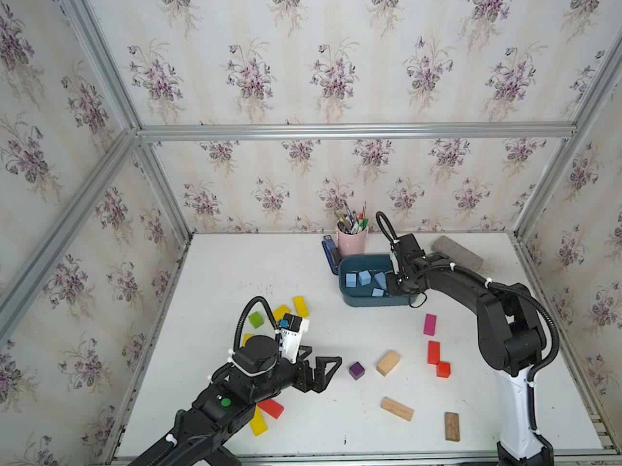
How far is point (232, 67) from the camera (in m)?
0.865
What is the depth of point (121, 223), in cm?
92.5
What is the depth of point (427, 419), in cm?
83.7
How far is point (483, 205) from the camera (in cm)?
119.9
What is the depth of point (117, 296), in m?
0.908
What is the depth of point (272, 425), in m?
0.833
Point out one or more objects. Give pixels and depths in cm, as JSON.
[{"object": "dark brown wood block", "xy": [451, 419], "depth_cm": 82.6}, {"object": "red long block", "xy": [433, 346], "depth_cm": 95.4}, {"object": "red square block", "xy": [443, 369], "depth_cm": 90.2}, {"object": "tan wood block", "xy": [392, 357], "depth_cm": 91.9}, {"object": "stamped wood long block", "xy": [389, 405], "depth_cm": 84.4}, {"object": "pens in cup", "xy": [351, 224], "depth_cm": 112.5}]
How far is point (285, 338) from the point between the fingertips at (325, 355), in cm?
12.3
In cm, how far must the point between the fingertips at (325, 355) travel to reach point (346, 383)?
17.5
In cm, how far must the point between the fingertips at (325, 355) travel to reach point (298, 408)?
18.4
